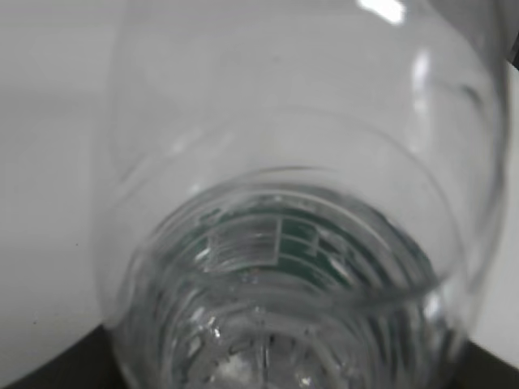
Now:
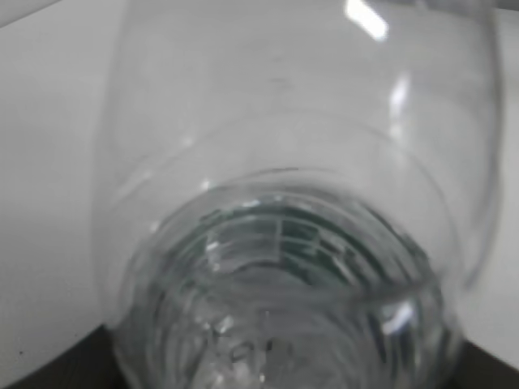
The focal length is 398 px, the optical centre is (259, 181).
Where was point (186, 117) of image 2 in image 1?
[80, 118]
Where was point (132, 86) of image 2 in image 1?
[17, 92]
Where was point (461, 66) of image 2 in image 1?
[354, 32]
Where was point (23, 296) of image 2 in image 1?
out of view
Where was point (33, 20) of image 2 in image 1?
out of view
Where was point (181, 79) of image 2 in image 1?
[71, 77]
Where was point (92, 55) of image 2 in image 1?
out of view
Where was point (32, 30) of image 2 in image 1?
out of view
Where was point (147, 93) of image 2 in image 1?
[35, 97]
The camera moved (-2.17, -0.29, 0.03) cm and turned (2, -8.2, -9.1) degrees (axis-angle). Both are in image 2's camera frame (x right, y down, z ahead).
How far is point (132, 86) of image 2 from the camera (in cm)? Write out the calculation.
Match in image 1: (17, 92)
Lens distortion: small
With the camera's turn undone = (17, 92) rotated by (-2, 8.2, 9.1) degrees = (105, 82)
Disparity in x = 105 − 132 = -27 px
Pixels from centre = 105 − 259 = -154 px
Depth = (focal length × move right − pixels from centre × move ahead) ÷ disparity = (398 × (-2.17) − (-154) × 0.03) ÷ (-27) = (-863.66 − (-4.62)) ÷ (-27) = -859.04 ÷ (-27) = 31.8 cm
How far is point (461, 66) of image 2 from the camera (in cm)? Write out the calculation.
Match in image 1: (354, 32)
Lens distortion: small
With the camera's turn undone = (354, 32) rotated by (-2, 8.2, 9.1) degrees = (438, 63)
Disparity in x = 438 − 461 = -23 px
Pixels from centre = 438 − 259 = 179 px
Depth = (focal length × move right − pixels from centre × move ahead) ÷ disparity = (398 × (-2.17) − 179 × 0.03) ÷ (-23) = (-863.66 − 5.37) ÷ (-23) = -869.03 ÷ (-23) = 37.8 cm
